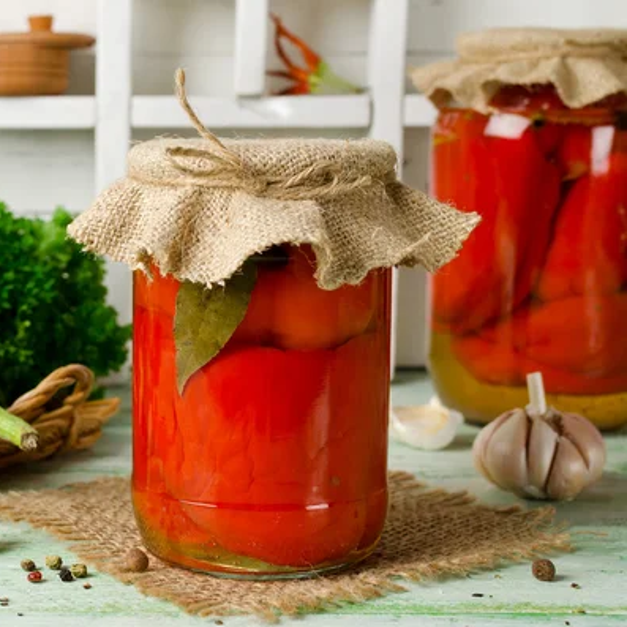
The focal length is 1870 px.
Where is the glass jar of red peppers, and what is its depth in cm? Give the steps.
Pixel: (264, 341)
Edges: (255, 574), (269, 142)
Size in the image = √((269 - 255)² + (574 - 142)²) = 432 px
Actual size ≈ 18.3 cm
Depth = focal length · actual size / size in the image = 1870 · 18.3 / 432 = 79.2 cm
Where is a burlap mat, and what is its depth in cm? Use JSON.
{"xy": [400, 553], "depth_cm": 84.7}
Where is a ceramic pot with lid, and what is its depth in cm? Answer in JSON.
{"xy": [18, 62], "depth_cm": 114.1}
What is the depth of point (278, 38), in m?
1.206
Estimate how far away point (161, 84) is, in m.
1.219
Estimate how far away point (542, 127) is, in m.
1.017
